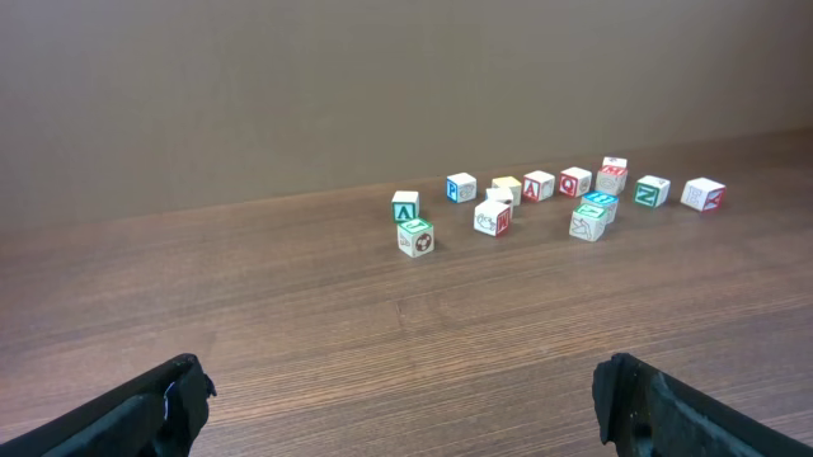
> Which is horizontally closer to the image's right edge, the pale wooden alphabet-cube tower at pixel <416, 230> or the pale wooden red-bordered cube at pixel <574, 177>?
the pale wooden red-bordered cube
> If you stood in front of the camera looking at it, would the pale wooden red-bordered cube at pixel <574, 177> be on your right?
no
